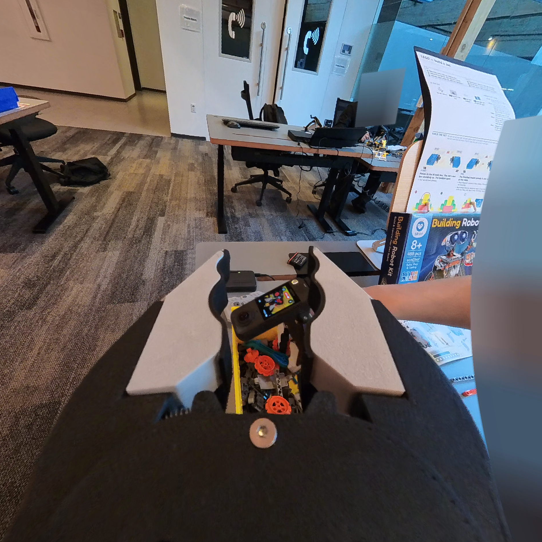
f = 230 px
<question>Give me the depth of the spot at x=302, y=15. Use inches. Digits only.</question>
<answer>129.3</answer>
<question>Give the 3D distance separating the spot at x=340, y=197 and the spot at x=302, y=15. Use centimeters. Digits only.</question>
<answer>302.0</answer>
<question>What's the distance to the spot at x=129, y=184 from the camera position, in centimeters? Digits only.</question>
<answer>241.9</answer>
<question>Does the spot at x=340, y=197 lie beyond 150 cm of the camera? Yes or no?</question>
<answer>Yes</answer>
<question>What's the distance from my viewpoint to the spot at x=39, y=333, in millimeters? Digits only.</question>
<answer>1131</answer>
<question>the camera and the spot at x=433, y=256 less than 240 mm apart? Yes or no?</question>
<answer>No</answer>
